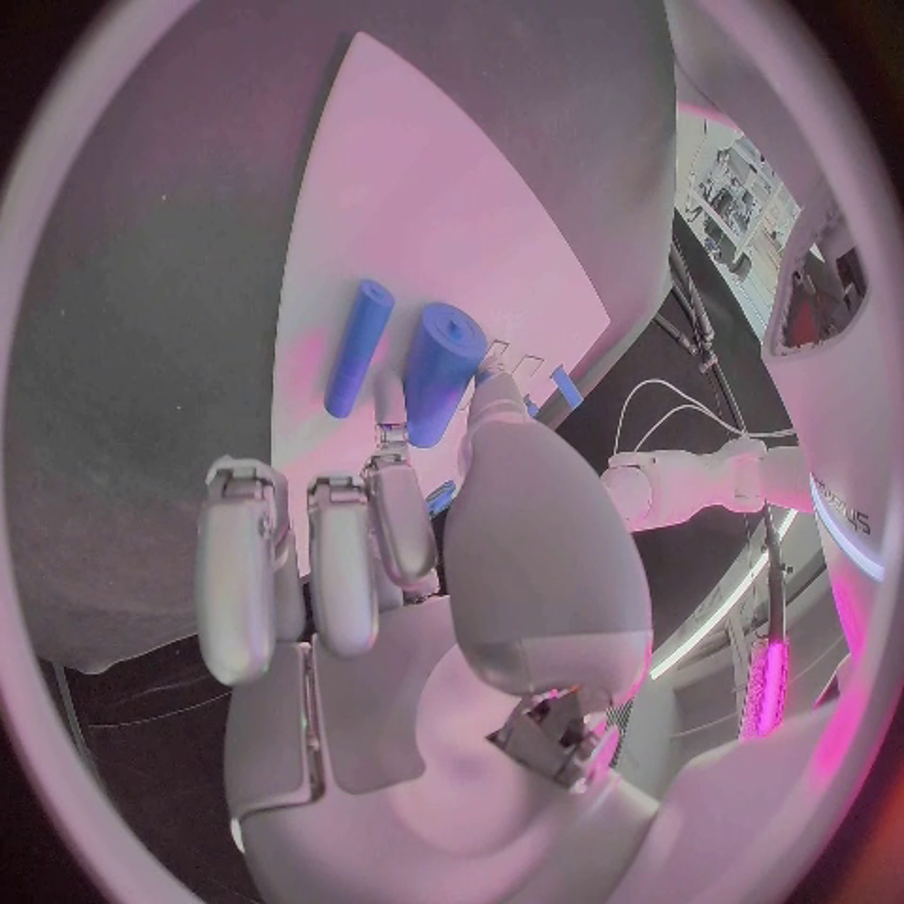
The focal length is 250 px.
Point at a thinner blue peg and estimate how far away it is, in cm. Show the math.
Position in the image: (356, 347)
Opposite edges: (336, 417), (380, 284)
Size in pixels = sqrt((380 - 336)^2 + (417 - 284)^2) = 140 px
Actual size ≈ 4.9 cm
Distance from the camera = focal length * actual size / size in pixels = 250 * 4.9 / 140 = 8.8 cm
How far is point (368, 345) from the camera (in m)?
0.09
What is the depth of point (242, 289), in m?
0.06
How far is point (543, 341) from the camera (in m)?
0.21
